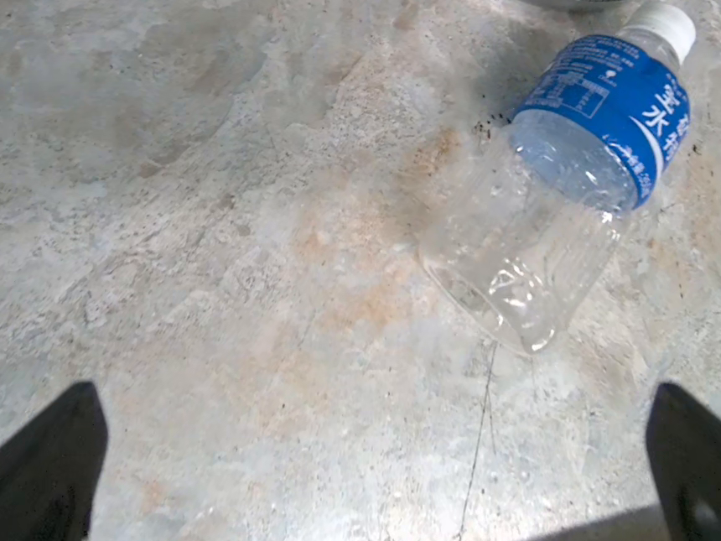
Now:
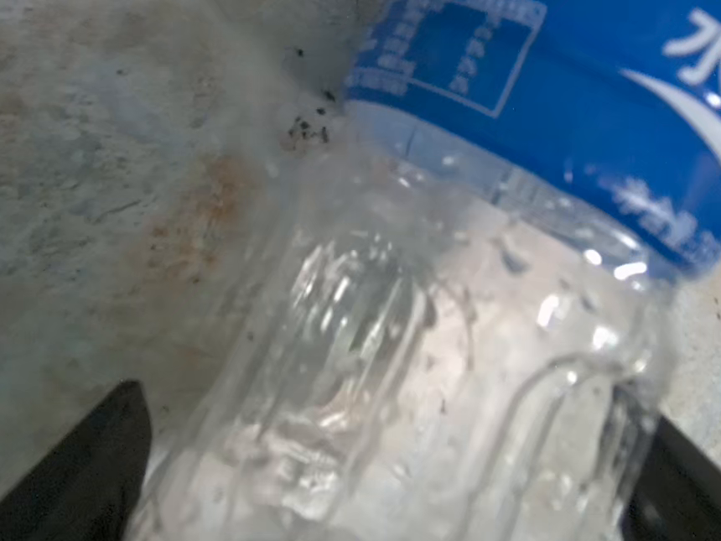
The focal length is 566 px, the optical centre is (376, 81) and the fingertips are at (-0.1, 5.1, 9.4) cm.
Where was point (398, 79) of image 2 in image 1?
[556, 102]
